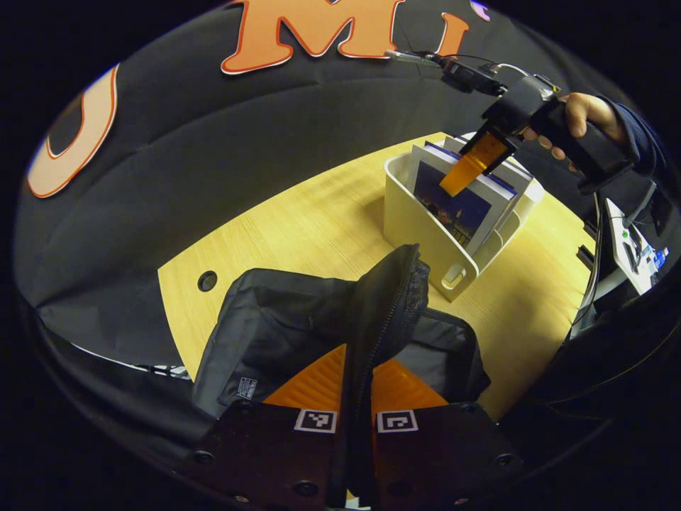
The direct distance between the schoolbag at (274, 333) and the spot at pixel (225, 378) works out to 5 inches.
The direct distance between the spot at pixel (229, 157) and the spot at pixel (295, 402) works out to 19 inches.
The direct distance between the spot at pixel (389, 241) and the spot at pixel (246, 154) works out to 15 inches.
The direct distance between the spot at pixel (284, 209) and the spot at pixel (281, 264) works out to 7 inches.
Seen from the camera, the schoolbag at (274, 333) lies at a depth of 13 inches.
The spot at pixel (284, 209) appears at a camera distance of 23 inches.
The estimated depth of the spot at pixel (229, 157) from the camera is 16 inches.
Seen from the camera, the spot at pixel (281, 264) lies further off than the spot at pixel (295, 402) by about 16 inches.
